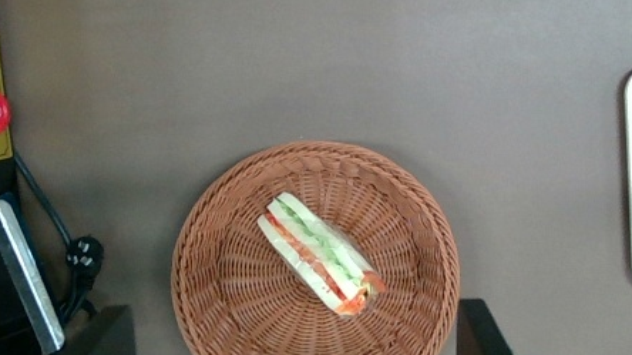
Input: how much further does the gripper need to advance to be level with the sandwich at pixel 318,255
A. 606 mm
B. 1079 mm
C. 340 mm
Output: C.
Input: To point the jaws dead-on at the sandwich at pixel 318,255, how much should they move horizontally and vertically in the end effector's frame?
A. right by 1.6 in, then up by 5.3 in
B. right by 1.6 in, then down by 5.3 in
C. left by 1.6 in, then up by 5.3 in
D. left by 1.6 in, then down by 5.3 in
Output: D.
